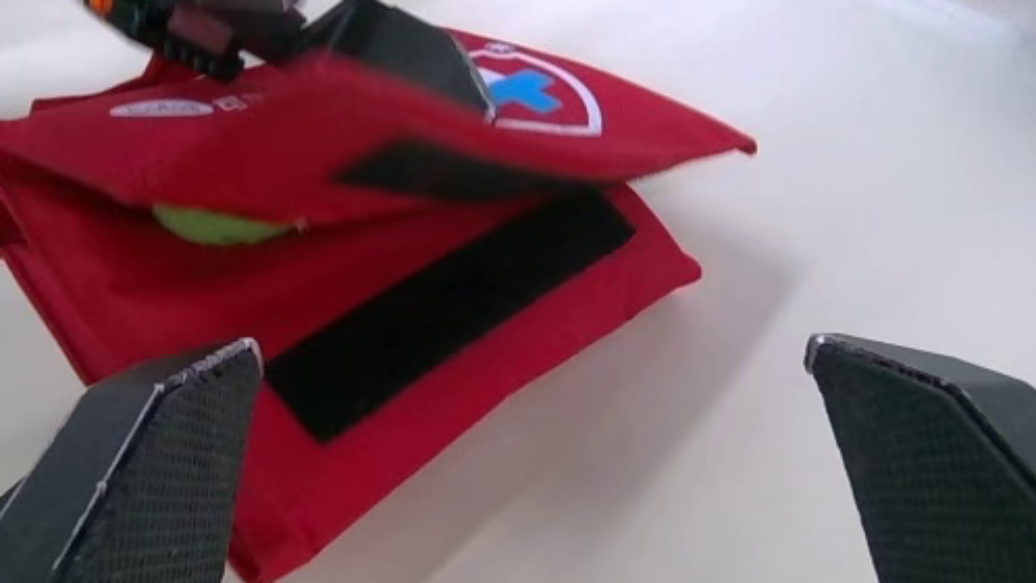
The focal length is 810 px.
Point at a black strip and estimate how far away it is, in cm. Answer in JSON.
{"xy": [342, 373], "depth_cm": 19.8}
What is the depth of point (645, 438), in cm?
22.7
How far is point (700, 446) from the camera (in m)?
0.23
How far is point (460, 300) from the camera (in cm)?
21.8
